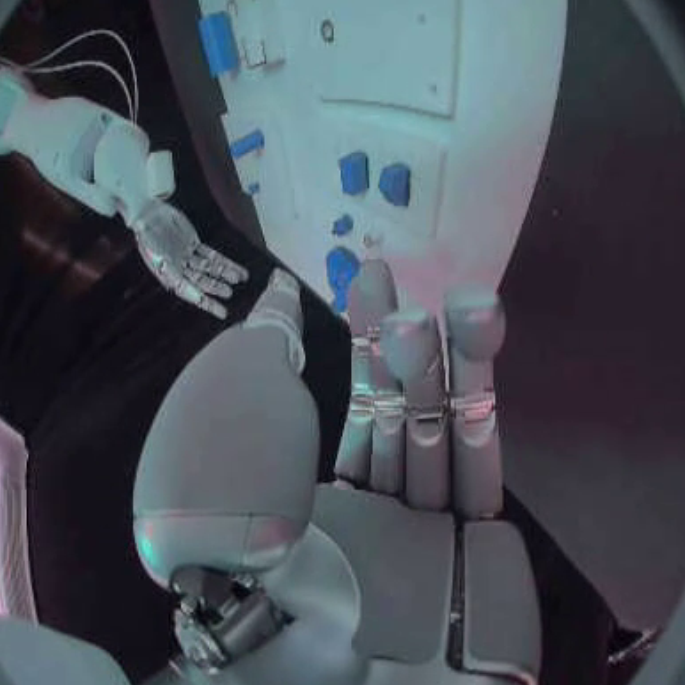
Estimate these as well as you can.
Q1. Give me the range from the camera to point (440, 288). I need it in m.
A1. Estimated at 0.180 m.

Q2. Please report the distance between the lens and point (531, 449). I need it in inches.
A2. It's roughly 7.2 in from the lens.

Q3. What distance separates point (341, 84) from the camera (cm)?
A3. Depth: 13.1 cm.

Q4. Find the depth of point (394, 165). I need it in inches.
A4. 5.6 in from the camera.

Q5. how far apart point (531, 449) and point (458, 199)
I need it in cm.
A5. Roughly 19.6 cm in a straight line.

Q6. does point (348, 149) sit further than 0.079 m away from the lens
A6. Yes.

